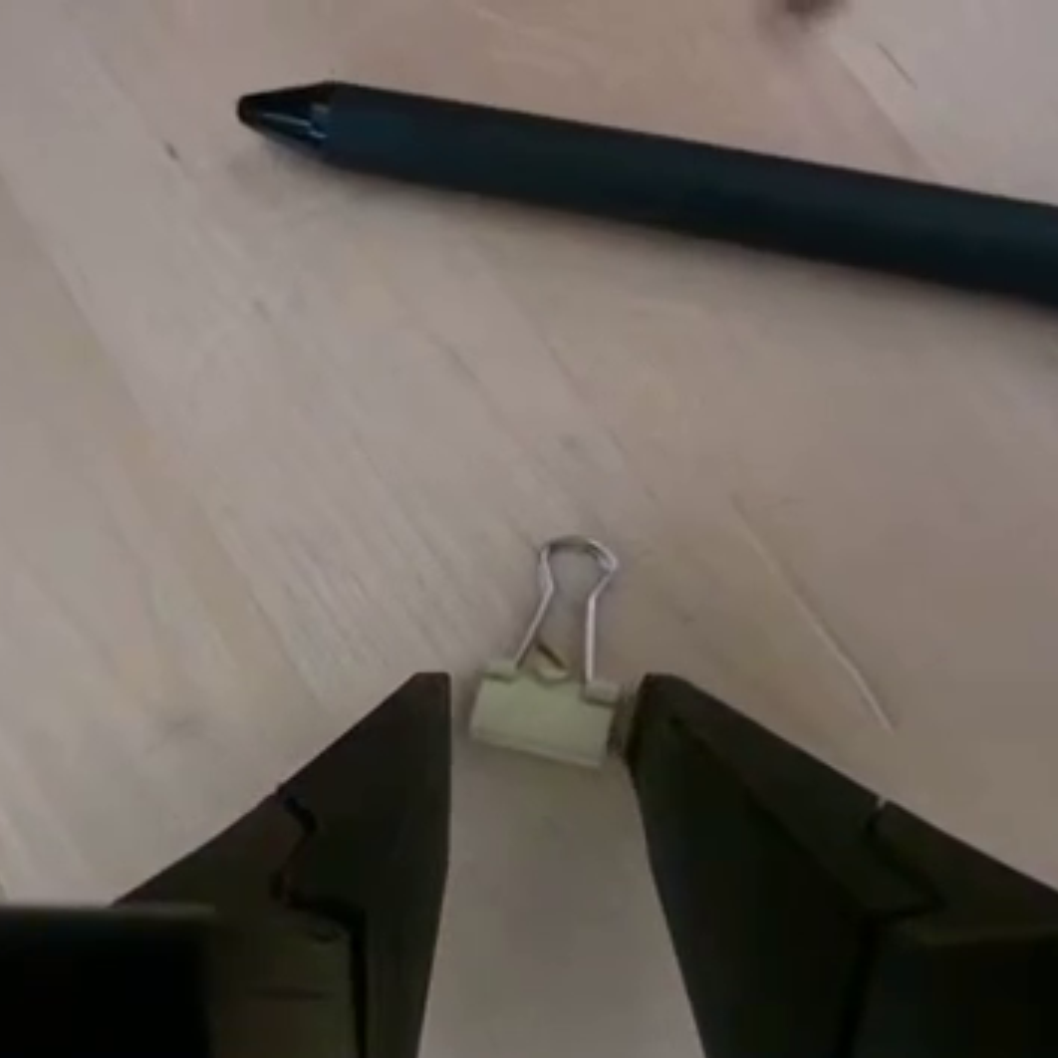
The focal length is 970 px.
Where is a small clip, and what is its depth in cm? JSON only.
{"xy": [545, 712], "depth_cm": 10.0}
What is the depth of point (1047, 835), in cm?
9.4
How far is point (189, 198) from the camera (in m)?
0.108
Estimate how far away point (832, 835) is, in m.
0.068
